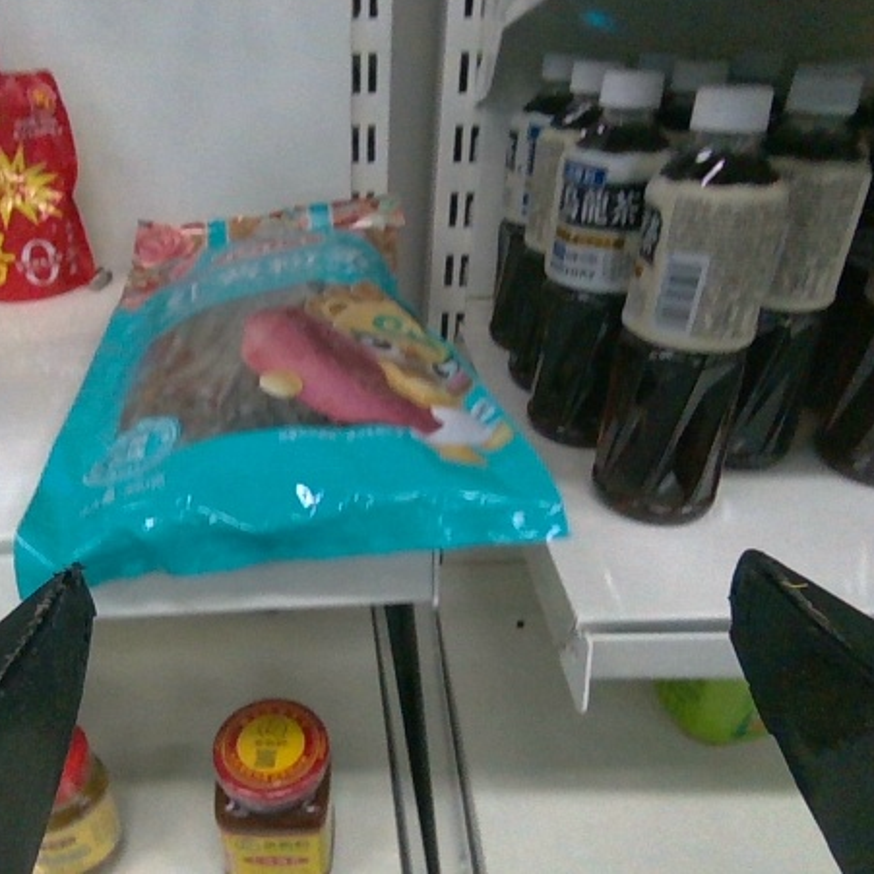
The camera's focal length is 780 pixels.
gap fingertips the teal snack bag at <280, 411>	8.8 in.
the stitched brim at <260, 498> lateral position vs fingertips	Not in view.
